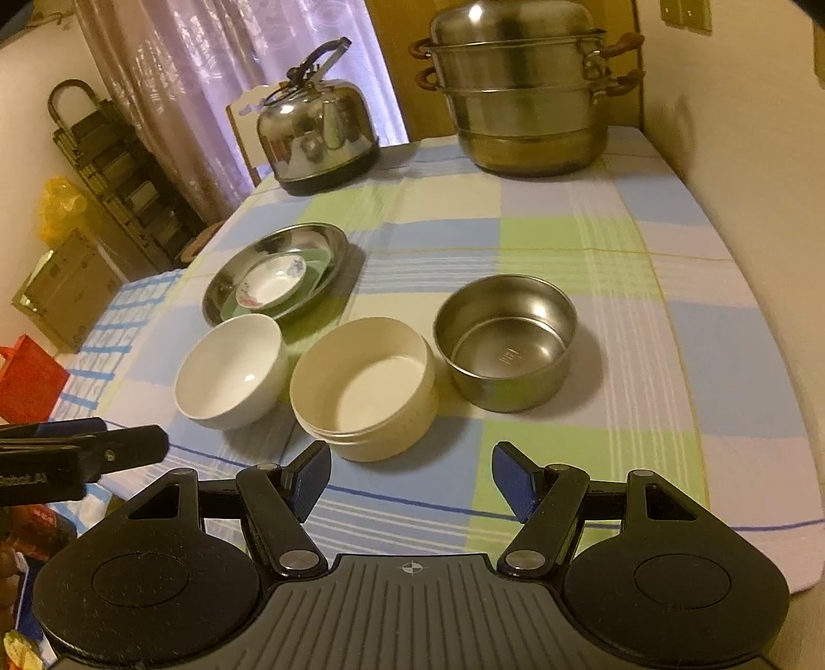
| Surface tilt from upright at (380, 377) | 89 degrees |
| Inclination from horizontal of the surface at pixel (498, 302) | 79 degrees |
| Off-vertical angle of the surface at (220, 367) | 48 degrees |
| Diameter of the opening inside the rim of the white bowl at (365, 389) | 11 cm |
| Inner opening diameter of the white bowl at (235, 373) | 12 cm |
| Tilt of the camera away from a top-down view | 45 degrees |
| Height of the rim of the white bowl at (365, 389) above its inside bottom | 5 cm |
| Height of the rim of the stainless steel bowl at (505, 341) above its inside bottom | 5 cm |
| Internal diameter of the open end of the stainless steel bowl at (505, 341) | 11 cm |
